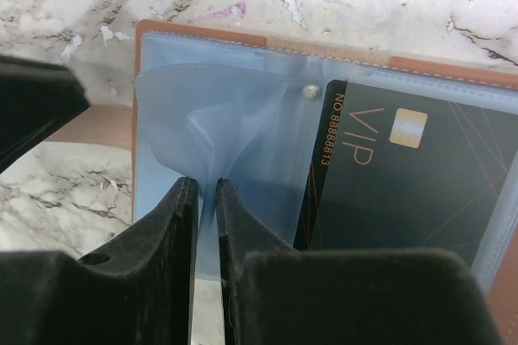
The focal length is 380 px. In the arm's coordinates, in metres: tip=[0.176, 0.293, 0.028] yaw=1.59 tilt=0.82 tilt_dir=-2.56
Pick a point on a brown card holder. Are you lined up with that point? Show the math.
Brown card holder: pixel (103, 126)
Where the gripper would land, going straight down: (226, 176)
Error right in the image ~ -0.071 m
Error up in the image ~ 0.016 m
Image right, in the arm's axes = (cos(yaw), sin(yaw)) = (cos(1.59), sin(1.59)) = (-0.019, 1.000)
Image up, in the arm's axes = (-sin(yaw), cos(yaw)) = (-1.000, -0.019)
Move = error right * image right + error up * image up = -0.071 * (-0.019, 1.000) + 0.016 * (-1.000, -0.019) = (-0.015, -0.071) m
Goal = tip + move = (0.176, 0.293) + (-0.015, -0.071) = (0.161, 0.222) m
Distance to move = sqrt((-0.015)**2 + (-0.071)**2) = 0.073 m
Lined up (within 0.02 m)? 0.073 >= 0.02, so no
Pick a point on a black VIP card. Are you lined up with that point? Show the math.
Black VIP card: pixel (425, 149)
Where the gripper would land, going straight down: (226, 176)
Error right in the image ~ 0.074 m
Error up in the image ~ 0.023 m
Image right, in the arm's axes = (cos(yaw), sin(yaw)) = (cos(1.59), sin(1.59)) = (-0.019, 1.000)
Image up, in the arm's axes = (-sin(yaw), cos(yaw)) = (-1.000, -0.019)
Move = error right * image right + error up * image up = 0.074 * (-0.019, 1.000) + 0.023 * (-1.000, -0.019) = (-0.024, 0.074) m
Goal = tip + move = (0.176, 0.293) + (-0.024, 0.074) = (0.152, 0.367) m
Distance to move = sqrt((-0.024)**2 + 0.074**2) = 0.078 m
Lined up (within 0.02 m)? 0.078 >= 0.02, so no
